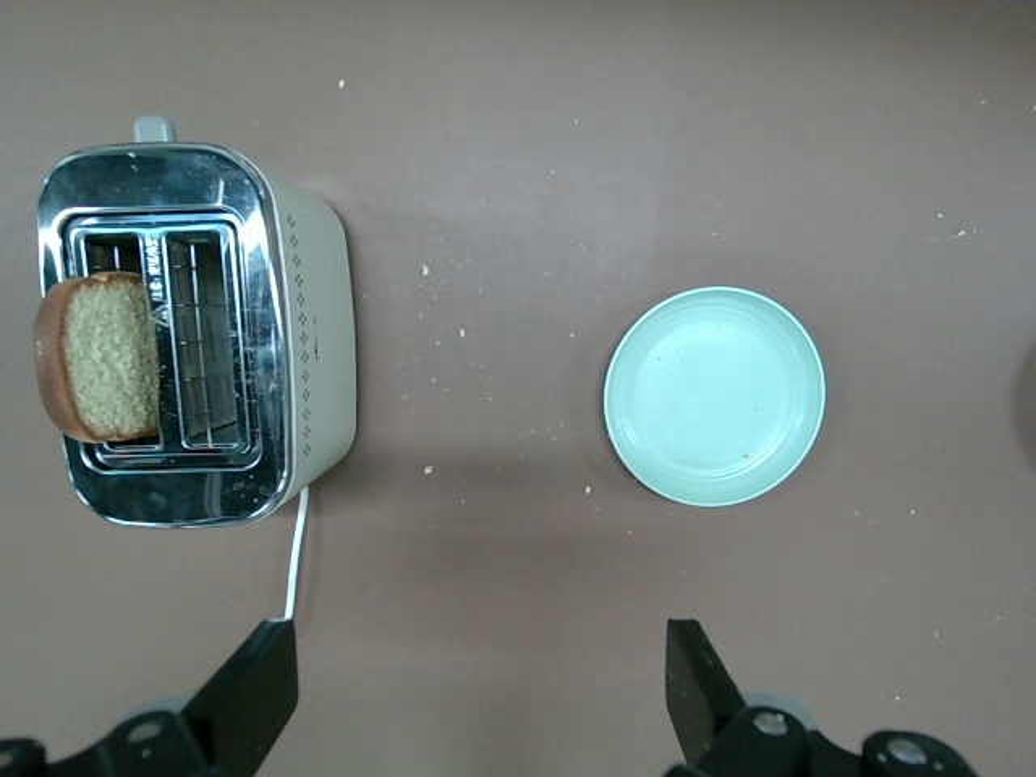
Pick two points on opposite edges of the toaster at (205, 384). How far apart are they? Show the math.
Real size ≈ 24.0 cm
Edge pixels: (182, 142), (219, 523)
Size in the image = √((219 − 182)² + (523 − 142)²) = 383 px
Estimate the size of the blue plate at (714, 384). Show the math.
Real size ≈ 19.6 cm
Edge pixels: (616, 446), (814, 347)
Size in the image = √((814 − 616)² + (446 − 347)²) = 221 px
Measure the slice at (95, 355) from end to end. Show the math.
Real size ≈ 9.9 cm
Edge pixels: (86, 277), (106, 441)
Size in the image = √((106 − 86)² + (441 − 277)²) = 165 px
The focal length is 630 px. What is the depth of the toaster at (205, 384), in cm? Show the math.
Distance from the camera = focal length × real size / size in the image = 630 × 24.0 / 383 = 39.5 cm
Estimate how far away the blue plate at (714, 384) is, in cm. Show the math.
Distance from the camera = focal length × real size / size in the image = 630 × 19.6 / 221 = 55.9 cm
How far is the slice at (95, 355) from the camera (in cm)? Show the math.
Distance from the camera = focal length × real size / size in the image = 630 × 9.9 / 165 = 37.8 cm
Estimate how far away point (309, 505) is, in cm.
59.4
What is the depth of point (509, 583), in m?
0.60
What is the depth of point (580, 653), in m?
0.61
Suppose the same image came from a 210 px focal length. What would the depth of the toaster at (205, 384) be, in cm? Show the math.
Distance from the camera = focal length × real size / size in the image = 210 × 24.0 / 383 = 13.2 cm
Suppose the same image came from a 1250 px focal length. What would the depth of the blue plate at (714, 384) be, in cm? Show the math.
Distance from the camera = focal length × real size / size in the image = 1250 × 19.6 / 221 = 110.9 cm
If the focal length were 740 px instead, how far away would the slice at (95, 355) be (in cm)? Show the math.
Distance from the camera = focal length × real size / size in the image = 740 × 9.9 / 165 = 44.4 cm
